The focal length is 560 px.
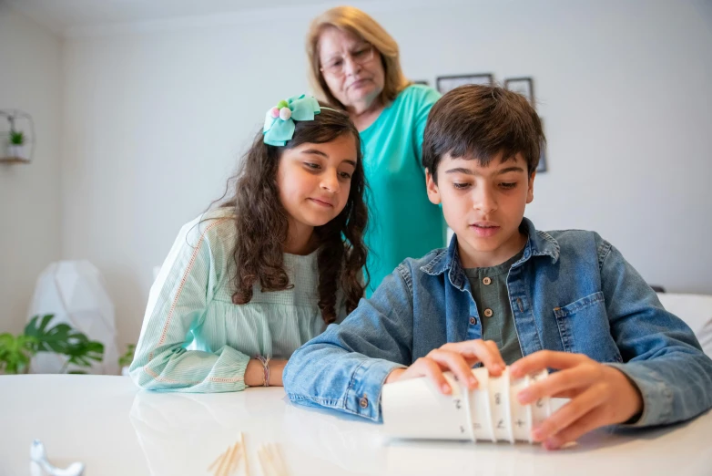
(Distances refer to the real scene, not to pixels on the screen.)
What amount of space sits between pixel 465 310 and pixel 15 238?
3.43 metres

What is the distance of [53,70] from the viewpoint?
12.8 feet

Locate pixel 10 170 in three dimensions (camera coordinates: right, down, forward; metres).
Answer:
(-2.13, -0.42, 3.47)

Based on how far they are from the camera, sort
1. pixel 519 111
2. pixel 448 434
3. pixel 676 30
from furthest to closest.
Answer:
pixel 676 30
pixel 519 111
pixel 448 434

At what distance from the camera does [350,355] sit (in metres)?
0.86

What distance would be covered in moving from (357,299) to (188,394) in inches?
17.8

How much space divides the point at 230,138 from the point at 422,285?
2.98 metres

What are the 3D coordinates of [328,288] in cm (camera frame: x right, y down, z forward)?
(-7, 12, 134)

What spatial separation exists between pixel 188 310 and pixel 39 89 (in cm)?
333

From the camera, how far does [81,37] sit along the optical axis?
3.94m

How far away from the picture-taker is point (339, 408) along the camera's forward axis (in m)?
0.82

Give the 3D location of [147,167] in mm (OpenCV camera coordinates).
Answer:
(-1410, -478, 3809)

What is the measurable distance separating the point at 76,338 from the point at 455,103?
292 centimetres

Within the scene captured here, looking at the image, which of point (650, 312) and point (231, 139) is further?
point (231, 139)

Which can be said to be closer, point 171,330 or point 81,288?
point 171,330

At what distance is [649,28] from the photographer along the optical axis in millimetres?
3207

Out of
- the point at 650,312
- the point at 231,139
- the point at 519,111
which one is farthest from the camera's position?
the point at 231,139

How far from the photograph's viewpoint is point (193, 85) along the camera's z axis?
3.79m

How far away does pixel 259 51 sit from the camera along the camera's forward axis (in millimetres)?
3717

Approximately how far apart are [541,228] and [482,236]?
7.92ft

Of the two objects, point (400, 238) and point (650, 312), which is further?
point (400, 238)

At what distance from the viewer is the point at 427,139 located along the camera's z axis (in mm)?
1111

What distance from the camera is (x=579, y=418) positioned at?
0.65 metres
